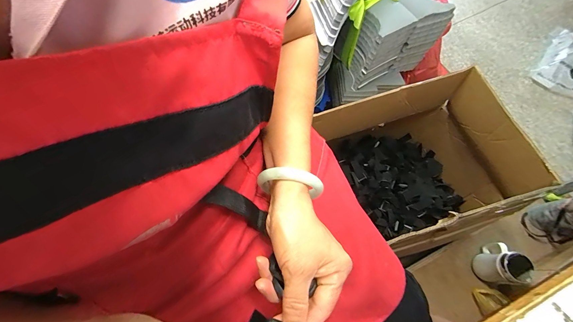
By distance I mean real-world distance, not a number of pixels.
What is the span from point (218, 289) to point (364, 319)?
0.207m

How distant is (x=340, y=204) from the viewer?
1.312 ft

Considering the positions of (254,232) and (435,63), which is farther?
(435,63)

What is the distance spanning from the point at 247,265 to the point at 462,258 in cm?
80.9

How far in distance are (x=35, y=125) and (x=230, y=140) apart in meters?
0.122

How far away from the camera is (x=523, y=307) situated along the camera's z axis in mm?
281

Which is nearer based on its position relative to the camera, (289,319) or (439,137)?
(289,319)

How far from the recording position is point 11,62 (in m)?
0.113

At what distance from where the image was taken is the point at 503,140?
679 millimetres

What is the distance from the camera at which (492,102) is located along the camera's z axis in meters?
0.675

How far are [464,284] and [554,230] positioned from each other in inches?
11.72

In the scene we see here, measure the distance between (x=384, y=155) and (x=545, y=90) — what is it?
3.000ft

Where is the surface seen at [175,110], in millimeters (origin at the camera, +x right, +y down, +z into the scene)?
(-77, -34, 181)

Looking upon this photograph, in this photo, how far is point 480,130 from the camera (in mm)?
747

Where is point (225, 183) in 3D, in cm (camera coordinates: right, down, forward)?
(-6.4, 2.4, 27.2)

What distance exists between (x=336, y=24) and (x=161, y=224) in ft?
1.771

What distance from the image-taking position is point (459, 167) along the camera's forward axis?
884mm

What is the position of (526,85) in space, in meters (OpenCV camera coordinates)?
(1.081, -0.341, 1.255)

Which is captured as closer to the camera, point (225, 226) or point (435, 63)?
point (225, 226)

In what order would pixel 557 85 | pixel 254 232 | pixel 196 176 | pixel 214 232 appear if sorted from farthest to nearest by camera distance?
1. pixel 557 85
2. pixel 254 232
3. pixel 214 232
4. pixel 196 176

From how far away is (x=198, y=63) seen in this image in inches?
6.89

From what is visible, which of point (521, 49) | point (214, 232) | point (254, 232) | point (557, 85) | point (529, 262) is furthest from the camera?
point (521, 49)

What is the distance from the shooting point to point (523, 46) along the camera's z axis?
1360 mm
